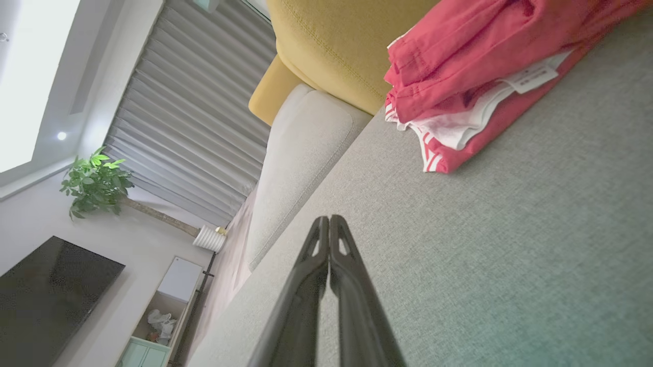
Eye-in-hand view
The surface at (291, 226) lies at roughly 0.4 m from the camera.
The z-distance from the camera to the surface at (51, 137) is 2.8 m.
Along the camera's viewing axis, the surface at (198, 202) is 4.0 m out.
